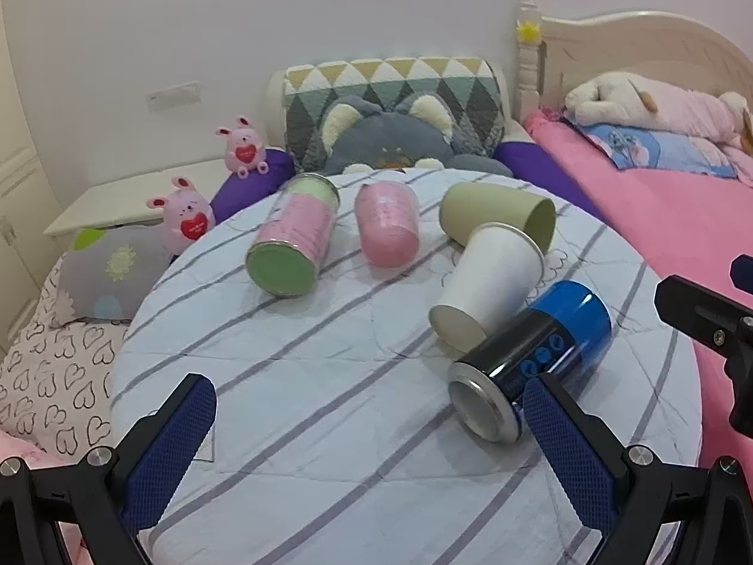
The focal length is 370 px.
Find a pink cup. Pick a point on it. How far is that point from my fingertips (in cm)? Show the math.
Where the fingertips would meet: pixel (367, 367), depth ≈ 13.1 cm
Pink cup: pixel (387, 208), depth ≈ 34.4 cm
Forward = object depth − fingertip depth = 34.4 − 13.1 = 21.3 cm
Right of the fingertips ≈ 1.8 cm
Down from the fingertips ≈ -9.2 cm
Total distance = √(forward² + right² + down²) = √(21.3² + 1.8² + (-9.2)²) = 23.3 cm
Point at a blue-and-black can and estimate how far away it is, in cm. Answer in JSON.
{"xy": [561, 336], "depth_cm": 20.1}
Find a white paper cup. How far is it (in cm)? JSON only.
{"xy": [501, 265], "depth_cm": 26.0}
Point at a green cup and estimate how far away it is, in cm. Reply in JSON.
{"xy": [470, 205], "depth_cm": 33.6}
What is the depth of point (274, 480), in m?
0.20
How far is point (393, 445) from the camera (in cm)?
21.8
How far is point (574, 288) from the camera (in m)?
0.23
